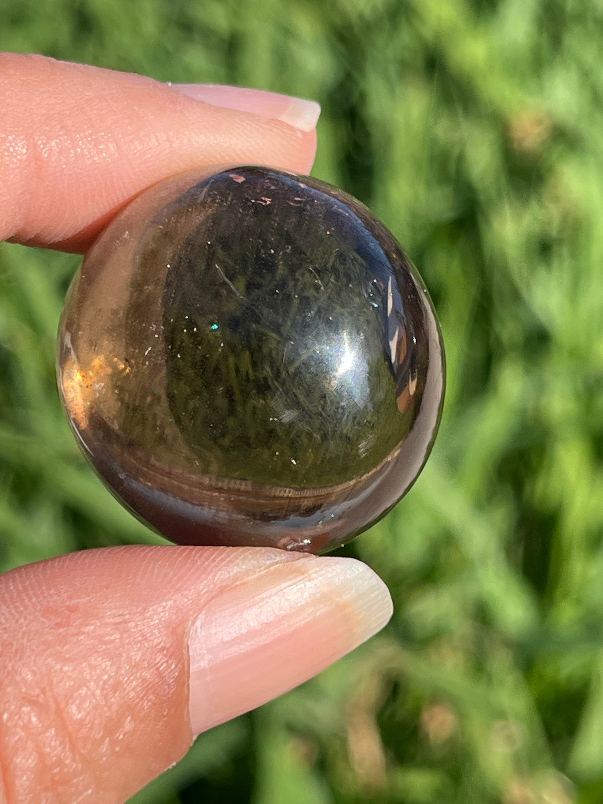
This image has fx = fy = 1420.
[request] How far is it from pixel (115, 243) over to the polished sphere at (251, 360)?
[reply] Roughly 1.6 centimeters
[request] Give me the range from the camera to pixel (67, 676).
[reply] Roughly 10.3 centimeters
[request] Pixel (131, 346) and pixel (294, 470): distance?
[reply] Roughly 1.4 centimeters
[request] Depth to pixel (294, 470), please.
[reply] Roughly 9.8 centimeters
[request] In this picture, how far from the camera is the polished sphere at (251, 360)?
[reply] Roughly 9.6 centimeters
